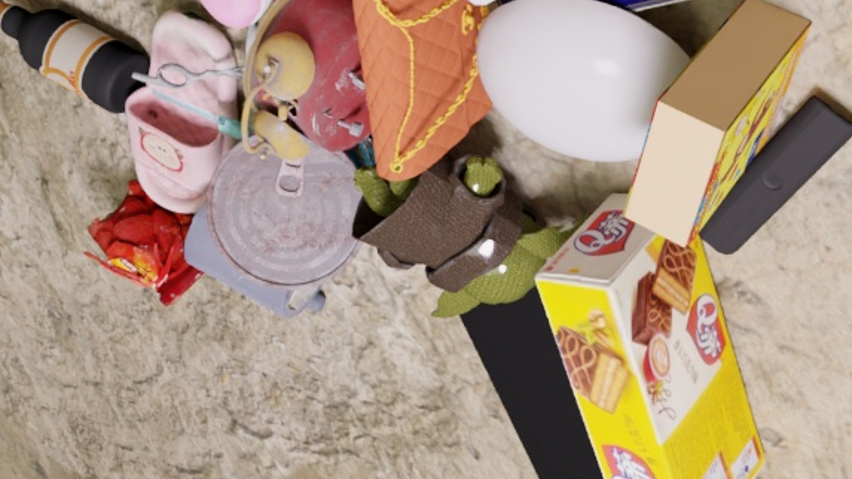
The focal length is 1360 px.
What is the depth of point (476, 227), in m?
0.954
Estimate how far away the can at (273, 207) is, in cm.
108.9
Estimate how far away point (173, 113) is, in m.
1.146
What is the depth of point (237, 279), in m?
1.152
